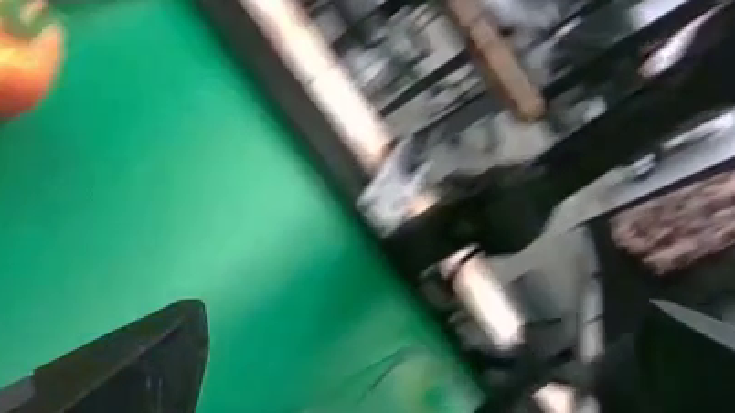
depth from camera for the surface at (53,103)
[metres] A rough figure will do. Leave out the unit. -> 0.40
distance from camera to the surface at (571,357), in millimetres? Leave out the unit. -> 327
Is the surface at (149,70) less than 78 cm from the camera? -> yes
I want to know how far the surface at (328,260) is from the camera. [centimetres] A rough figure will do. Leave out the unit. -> 55
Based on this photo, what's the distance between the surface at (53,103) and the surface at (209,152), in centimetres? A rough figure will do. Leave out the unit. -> 13
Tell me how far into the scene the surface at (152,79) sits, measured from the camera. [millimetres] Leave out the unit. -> 485
